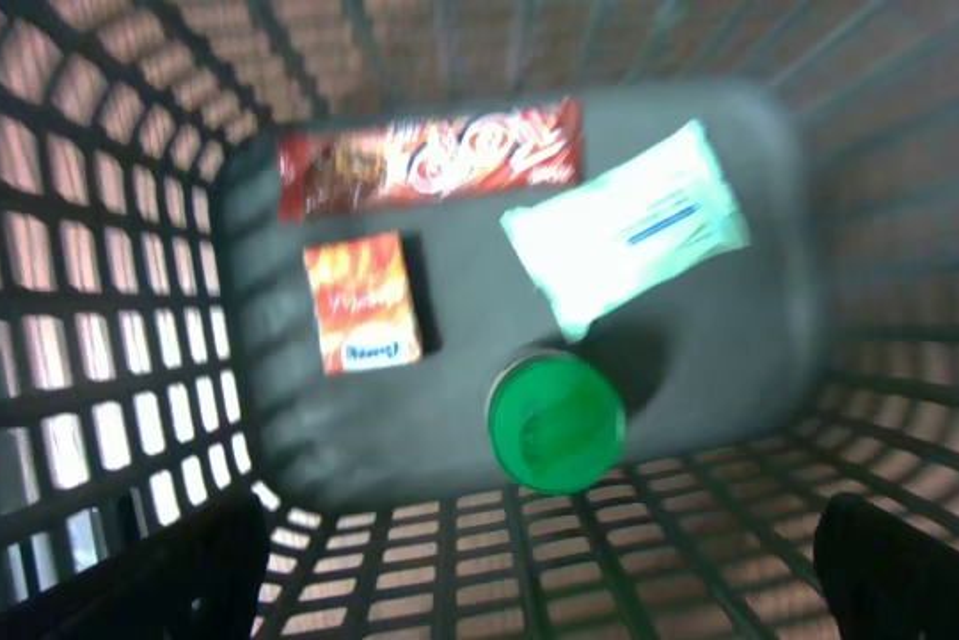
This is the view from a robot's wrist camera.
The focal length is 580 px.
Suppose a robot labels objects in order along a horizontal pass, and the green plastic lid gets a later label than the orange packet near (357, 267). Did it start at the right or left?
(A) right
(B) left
B
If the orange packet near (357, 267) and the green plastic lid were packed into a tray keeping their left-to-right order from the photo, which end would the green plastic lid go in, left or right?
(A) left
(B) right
B
